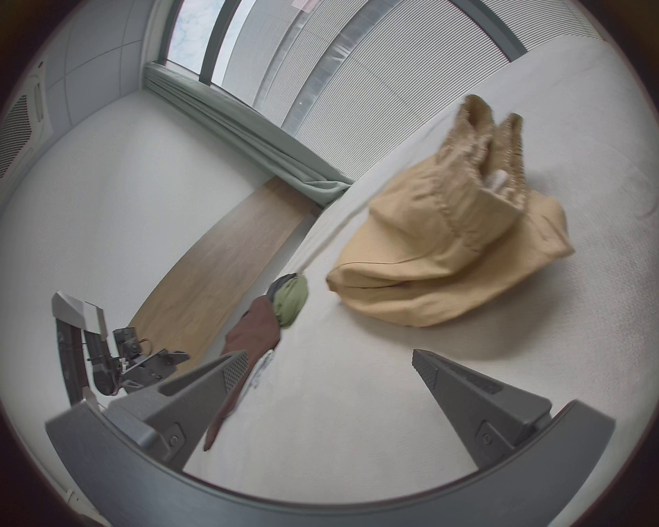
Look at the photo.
* **the point at (276, 164) z distance from camera (centimetres):** 112
* **additional distance the point at (207, 303) beyond the point at (444, 291) (centimetres):** 65
* **d_depth(the point at (295, 165), the point at (165, 231)) (centimetres):** 34
* **distance between the point at (342, 199) and the point at (444, 291) (centimetres):** 96
* **the point at (377, 253) z-depth (centimetres):** 17
* **the point at (342, 199) z distance from camera (centimetres):** 99
